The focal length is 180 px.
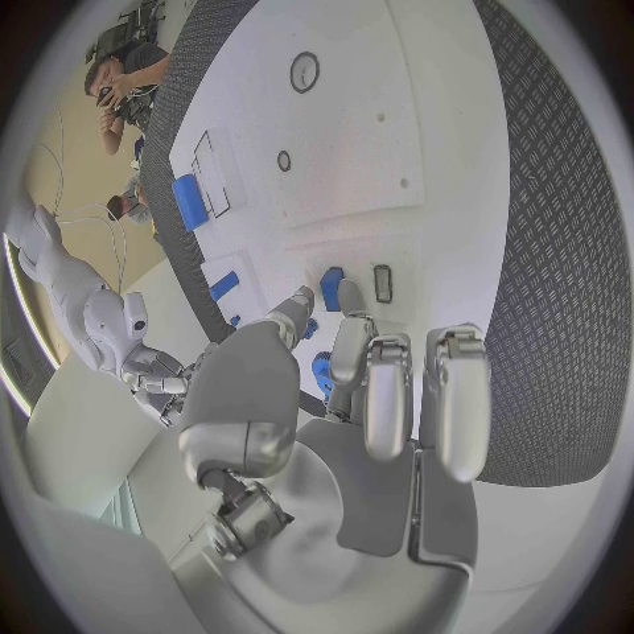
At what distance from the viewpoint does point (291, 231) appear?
0.480 ft

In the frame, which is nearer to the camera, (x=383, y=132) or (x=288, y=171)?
(x=383, y=132)

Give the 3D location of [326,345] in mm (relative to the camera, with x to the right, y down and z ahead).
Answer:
(7, 25, 202)

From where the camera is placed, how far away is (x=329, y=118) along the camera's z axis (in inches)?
3.22

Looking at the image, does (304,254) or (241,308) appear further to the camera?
(241,308)

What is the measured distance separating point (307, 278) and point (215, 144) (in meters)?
0.138

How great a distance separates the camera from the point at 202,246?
25.3 cm

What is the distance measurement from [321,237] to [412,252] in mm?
68

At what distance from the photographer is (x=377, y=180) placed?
3.48 inches

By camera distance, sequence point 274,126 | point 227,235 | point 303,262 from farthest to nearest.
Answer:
point 227,235 > point 303,262 > point 274,126

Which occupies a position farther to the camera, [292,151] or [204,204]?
[204,204]

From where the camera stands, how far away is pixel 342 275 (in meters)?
0.132

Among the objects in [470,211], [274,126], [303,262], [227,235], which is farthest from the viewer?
[227,235]

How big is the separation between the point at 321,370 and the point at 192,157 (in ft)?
0.939

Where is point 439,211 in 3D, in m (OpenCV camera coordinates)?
(0.068, -0.049, 0.083)

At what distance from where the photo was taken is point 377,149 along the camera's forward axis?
0.261ft

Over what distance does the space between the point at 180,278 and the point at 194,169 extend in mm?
398

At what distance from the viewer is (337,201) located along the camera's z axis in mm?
107

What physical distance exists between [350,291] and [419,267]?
1.92 inches

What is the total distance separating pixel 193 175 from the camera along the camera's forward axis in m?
0.174

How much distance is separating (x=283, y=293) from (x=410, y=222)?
0.450 feet

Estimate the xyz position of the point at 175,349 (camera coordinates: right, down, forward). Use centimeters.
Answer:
(-103.7, 17.9, 102.0)

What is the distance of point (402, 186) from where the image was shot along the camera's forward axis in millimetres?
83
